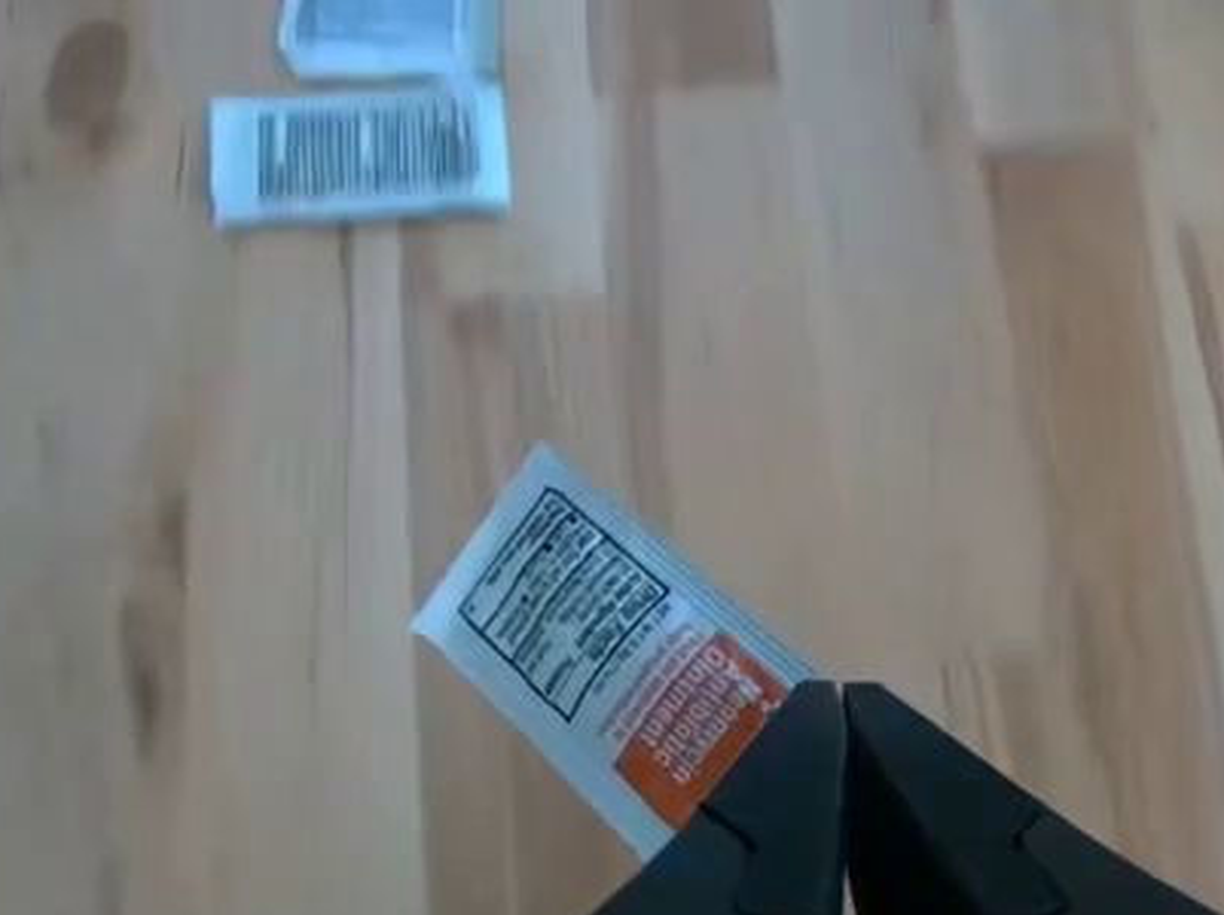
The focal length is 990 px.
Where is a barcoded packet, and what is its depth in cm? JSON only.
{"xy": [367, 154], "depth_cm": 22.0}
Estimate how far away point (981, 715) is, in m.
0.207
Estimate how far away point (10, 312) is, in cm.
20.7
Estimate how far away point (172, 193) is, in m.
0.215
